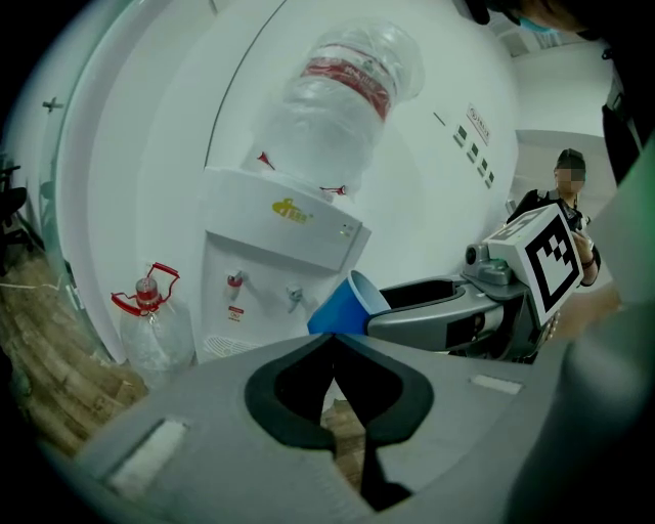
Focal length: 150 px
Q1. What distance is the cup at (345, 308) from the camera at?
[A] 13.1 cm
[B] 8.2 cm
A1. [A] 13.1 cm

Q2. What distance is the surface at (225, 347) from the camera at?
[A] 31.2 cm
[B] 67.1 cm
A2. [A] 31.2 cm

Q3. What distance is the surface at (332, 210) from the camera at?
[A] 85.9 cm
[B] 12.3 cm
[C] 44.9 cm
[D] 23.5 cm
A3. [D] 23.5 cm

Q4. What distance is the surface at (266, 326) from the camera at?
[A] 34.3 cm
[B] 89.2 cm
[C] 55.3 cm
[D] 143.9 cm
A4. [A] 34.3 cm

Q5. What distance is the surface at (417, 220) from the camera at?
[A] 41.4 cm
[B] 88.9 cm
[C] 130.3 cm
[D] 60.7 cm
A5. [D] 60.7 cm

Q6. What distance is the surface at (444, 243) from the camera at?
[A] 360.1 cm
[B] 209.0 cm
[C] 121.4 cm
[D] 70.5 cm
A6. [D] 70.5 cm

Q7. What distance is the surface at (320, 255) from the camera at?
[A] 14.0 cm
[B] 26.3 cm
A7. [B] 26.3 cm

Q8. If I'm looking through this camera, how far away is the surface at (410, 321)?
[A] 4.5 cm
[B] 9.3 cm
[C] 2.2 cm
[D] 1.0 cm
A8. [B] 9.3 cm

